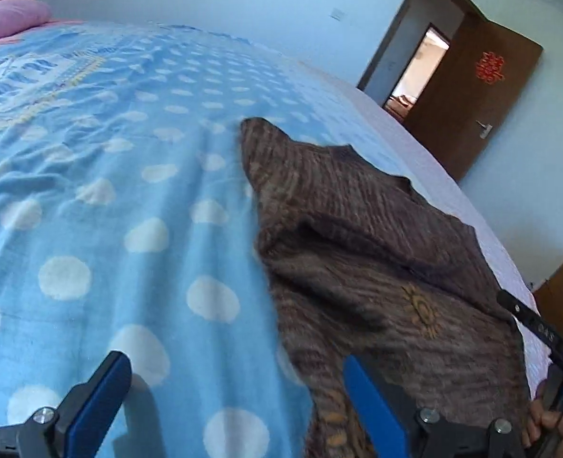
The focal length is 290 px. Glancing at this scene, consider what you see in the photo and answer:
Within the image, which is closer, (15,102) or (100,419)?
(100,419)

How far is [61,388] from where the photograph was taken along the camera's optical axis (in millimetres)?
80

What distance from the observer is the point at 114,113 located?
0.836 feet

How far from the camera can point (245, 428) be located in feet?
0.351

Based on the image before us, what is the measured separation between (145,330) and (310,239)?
0.122 metres

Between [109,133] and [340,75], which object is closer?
[109,133]

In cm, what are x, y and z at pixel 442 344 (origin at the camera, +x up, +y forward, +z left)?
(-8.8, 20.4, -13.9)

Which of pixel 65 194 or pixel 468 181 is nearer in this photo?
pixel 65 194

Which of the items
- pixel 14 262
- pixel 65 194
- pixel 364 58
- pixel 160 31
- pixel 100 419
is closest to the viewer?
pixel 100 419

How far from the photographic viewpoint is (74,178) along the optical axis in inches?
6.53

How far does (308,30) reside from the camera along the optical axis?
6.097 ft

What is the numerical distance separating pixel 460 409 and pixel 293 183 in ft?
0.762

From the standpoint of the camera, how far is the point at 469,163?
203.8 centimetres

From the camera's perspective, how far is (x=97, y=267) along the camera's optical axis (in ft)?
0.427

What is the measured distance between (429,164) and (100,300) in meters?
0.824

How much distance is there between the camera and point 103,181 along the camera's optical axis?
0.178 m

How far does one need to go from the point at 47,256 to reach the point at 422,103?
10.416 feet

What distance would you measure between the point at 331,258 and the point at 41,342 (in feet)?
0.612

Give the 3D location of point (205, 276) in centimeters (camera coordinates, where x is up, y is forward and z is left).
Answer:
(-2.6, 15.9, 4.3)

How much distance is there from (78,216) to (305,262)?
0.146 metres

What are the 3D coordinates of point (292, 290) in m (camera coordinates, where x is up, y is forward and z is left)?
(-0.036, 0.170, -0.007)

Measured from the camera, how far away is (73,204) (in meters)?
0.151

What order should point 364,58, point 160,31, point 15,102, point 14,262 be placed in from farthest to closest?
point 364,58
point 160,31
point 15,102
point 14,262
